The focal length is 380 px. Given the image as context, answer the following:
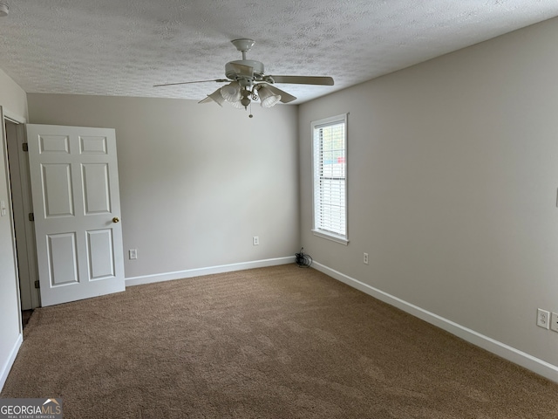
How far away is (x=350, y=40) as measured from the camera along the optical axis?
2744 millimetres

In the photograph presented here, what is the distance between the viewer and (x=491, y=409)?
2.23 m

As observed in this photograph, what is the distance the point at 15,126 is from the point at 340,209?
12.2 ft

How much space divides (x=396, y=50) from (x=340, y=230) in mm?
2414

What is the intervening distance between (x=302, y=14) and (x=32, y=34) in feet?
5.77

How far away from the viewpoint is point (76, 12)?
7.03 feet

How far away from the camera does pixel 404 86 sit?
3580 millimetres

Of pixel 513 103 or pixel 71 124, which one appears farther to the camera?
pixel 71 124

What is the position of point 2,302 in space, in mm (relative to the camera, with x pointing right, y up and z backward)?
(-2038, -684, -2764)

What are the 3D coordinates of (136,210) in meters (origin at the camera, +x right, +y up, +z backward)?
(-1.78, -0.02, -4.69)

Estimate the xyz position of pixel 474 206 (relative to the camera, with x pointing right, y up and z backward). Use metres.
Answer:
(1.56, 0.02, -2.98)

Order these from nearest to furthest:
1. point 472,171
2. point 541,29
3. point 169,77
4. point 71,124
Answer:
point 541,29 < point 472,171 < point 169,77 < point 71,124

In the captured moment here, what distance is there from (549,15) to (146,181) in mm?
4197

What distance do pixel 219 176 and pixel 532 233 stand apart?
364 centimetres

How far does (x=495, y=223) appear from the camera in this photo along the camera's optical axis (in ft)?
9.31

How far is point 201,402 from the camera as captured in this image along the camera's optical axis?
7.75ft

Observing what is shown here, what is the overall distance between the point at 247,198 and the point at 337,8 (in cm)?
340

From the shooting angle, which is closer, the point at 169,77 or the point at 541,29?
the point at 541,29

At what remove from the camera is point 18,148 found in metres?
3.92

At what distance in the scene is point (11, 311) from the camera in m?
3.01

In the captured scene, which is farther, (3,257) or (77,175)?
(77,175)

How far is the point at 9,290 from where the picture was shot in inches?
118

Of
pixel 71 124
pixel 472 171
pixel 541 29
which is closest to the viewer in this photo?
pixel 541 29
